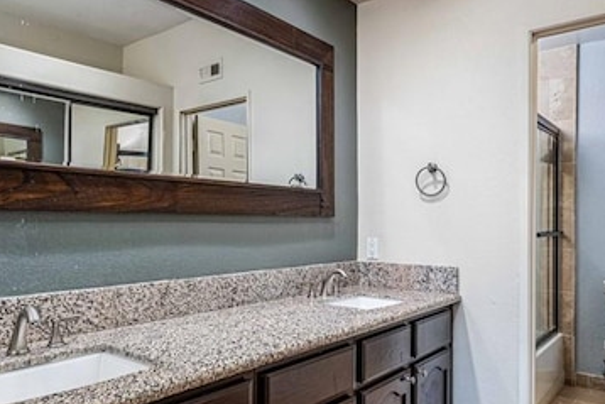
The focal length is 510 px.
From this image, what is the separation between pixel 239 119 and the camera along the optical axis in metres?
2.17

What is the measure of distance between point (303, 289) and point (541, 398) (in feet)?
5.79

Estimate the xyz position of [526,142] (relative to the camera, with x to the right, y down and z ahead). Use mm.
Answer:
(975, -246, 2385)

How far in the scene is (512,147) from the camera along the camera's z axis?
7.93ft

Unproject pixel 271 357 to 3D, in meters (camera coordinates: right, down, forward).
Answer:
(-0.09, 0.42, 1.33)

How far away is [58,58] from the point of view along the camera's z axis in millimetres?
1544

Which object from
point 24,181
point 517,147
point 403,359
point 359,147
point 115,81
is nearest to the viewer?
point 24,181

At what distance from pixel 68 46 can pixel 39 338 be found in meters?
0.88

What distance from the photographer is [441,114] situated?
2.64 meters

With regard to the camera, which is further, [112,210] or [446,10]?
[446,10]

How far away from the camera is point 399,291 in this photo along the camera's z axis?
8.67 feet

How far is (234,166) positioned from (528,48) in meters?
1.40

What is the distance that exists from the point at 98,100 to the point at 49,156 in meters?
0.27

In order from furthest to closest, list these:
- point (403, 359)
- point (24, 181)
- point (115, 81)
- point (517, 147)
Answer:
point (517, 147) > point (403, 359) > point (115, 81) > point (24, 181)

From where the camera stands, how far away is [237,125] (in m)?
2.15

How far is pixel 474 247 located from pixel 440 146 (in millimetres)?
525

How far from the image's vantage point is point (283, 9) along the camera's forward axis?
2.46 metres

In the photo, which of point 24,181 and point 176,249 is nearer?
point 24,181

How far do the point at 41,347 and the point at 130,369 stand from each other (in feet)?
0.89

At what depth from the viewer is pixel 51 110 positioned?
1501 millimetres

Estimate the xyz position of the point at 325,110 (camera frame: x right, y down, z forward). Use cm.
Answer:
(10, -44, 265)

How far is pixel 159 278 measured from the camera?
1.77 m

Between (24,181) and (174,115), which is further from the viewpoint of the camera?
(174,115)
